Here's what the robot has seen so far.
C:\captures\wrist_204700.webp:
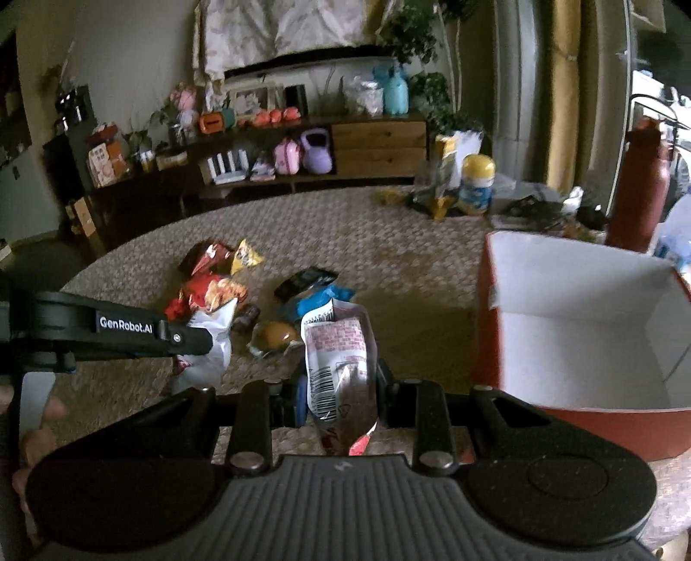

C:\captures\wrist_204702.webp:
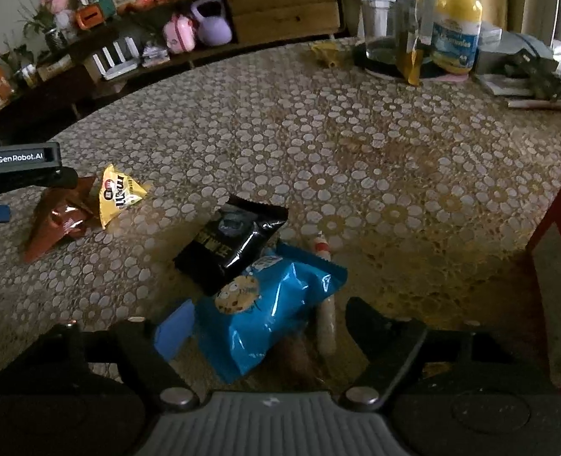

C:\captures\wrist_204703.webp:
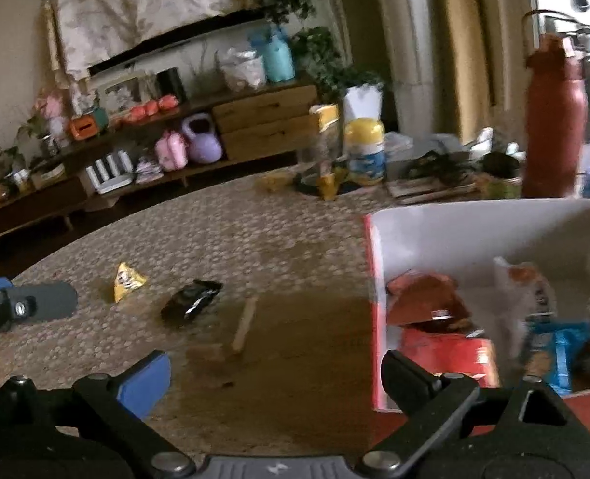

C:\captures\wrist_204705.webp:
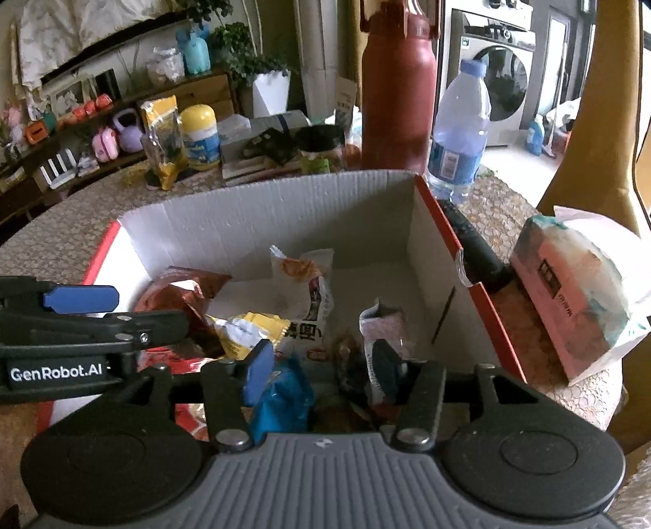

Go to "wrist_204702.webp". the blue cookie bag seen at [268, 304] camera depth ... 15 cm.
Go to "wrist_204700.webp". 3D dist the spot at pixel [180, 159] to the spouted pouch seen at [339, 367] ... 214 cm.
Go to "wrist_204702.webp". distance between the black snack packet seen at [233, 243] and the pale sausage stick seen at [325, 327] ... 8 cm.
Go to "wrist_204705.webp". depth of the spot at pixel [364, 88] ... 36 cm.
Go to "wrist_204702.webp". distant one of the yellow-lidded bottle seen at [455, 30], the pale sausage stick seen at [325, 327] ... The yellow-lidded bottle.
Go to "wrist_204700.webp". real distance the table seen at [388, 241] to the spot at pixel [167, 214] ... 201 cm.
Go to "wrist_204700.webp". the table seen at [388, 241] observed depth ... 52 cm.
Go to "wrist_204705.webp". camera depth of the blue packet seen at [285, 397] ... 17 cm.
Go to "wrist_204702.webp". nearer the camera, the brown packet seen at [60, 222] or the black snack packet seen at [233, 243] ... The black snack packet.
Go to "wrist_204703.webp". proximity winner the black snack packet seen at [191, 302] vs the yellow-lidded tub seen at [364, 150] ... The black snack packet.
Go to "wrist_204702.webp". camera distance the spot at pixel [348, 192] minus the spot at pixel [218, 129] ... -8 cm.
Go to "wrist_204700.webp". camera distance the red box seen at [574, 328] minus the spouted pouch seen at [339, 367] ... 20 cm.
